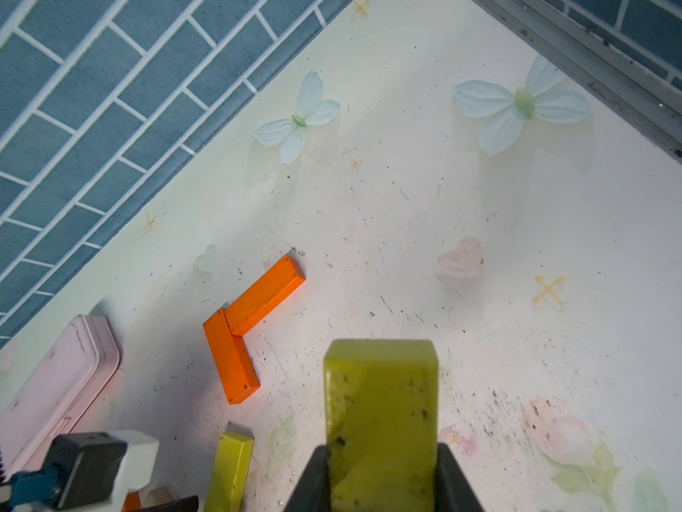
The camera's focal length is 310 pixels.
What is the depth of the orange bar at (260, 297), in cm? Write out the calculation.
True size ≈ 9.3 cm
Opposite edges: (230, 326), (297, 265)
Size in the image = √((297 - 230)² + (326 - 265)²) = 91 px
Distance = focal length · true size / size in the image = 310 · 9.3 / 91 = 31.7 cm
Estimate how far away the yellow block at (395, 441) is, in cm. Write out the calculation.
True size ≈ 2.8 cm
Opposite edges: (327, 441), (436, 442)
Size in the image = √((436 - 327)² + (442 - 441)²) = 109 px
Distance = focal length · true size / size in the image = 310 · 2.8 / 109 = 8.0 cm
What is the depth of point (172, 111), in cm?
39.6
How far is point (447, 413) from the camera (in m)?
0.232
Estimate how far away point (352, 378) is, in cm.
7.6
